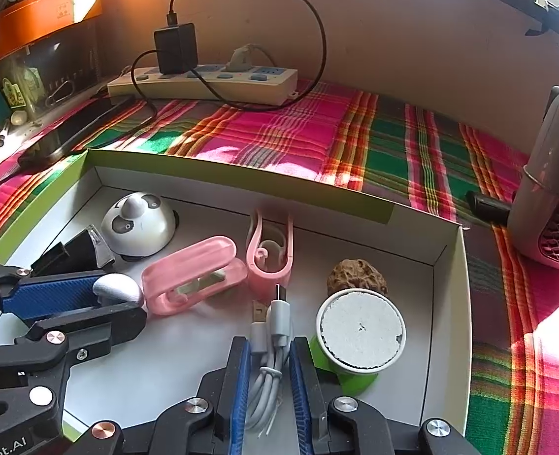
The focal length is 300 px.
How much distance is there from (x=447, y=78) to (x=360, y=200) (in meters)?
0.309

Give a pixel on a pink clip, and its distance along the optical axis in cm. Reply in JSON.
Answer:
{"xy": [269, 256], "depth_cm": 14.3}

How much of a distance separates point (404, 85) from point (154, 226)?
1.185 ft

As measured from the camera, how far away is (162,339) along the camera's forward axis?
4.94 inches

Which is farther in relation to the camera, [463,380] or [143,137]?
[143,137]

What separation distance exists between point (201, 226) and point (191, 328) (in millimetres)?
65

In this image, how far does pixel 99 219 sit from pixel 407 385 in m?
0.206

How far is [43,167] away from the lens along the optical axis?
23.6cm

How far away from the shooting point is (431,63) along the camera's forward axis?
1.035 feet

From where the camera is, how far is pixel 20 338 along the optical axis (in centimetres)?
7.0

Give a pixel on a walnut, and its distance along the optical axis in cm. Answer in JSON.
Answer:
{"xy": [357, 275], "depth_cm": 12.5}

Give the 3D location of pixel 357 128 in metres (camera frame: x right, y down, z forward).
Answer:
(0.077, -0.100, 0.285)

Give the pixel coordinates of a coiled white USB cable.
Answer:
[269, 384]

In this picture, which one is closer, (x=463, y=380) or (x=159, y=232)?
(x=463, y=380)

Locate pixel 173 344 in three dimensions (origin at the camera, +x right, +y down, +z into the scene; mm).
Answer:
(-48, 52, 124)

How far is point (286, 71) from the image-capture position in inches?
13.14

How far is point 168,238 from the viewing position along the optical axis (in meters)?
0.161

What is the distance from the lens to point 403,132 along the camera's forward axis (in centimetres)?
29.1

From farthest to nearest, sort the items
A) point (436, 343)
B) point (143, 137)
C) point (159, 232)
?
point (143, 137), point (159, 232), point (436, 343)

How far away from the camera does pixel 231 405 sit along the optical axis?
7.2cm
